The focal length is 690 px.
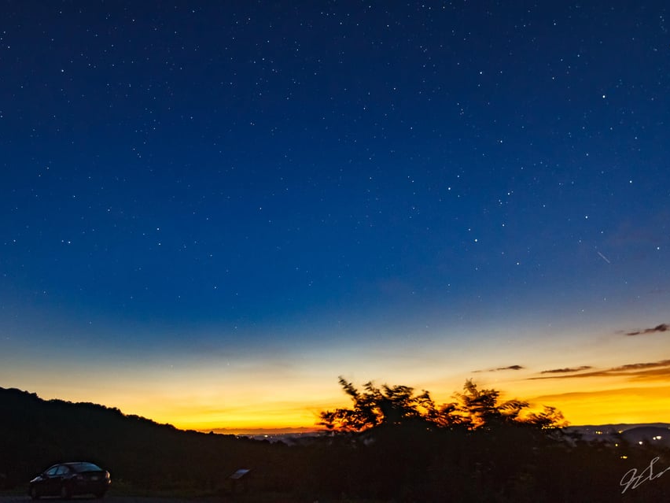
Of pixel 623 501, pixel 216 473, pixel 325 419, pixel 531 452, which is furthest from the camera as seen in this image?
pixel 216 473

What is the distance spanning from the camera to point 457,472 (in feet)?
68.5

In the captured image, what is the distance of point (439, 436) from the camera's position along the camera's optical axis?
24.7 meters

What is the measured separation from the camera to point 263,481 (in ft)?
91.5

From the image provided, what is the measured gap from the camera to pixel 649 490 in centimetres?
2020

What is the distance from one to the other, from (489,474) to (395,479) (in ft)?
10.5

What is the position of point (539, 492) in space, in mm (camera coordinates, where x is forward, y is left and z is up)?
(20912, -6205, -7303)

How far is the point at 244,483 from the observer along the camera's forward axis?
85.5 feet

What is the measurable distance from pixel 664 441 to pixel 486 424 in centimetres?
599

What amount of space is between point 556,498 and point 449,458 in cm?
346

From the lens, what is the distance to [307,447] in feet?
87.8

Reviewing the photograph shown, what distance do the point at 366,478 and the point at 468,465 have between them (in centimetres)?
385

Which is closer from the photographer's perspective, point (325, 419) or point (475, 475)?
point (475, 475)

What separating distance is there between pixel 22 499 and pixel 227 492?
9.19 metres

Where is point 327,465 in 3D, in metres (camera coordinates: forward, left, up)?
(25.42, 0.28, -7.93)

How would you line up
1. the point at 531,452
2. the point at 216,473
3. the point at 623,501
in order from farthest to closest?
1. the point at 216,473
2. the point at 531,452
3. the point at 623,501

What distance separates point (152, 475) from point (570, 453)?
5040 cm

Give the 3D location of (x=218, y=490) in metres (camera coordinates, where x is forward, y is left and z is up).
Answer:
(28.10, 4.79, -9.78)

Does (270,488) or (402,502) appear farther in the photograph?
(270,488)

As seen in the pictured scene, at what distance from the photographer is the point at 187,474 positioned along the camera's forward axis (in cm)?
5620

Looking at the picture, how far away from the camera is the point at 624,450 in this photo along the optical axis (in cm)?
2343

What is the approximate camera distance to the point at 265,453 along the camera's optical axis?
200 feet

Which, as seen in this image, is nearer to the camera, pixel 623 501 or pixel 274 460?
pixel 623 501
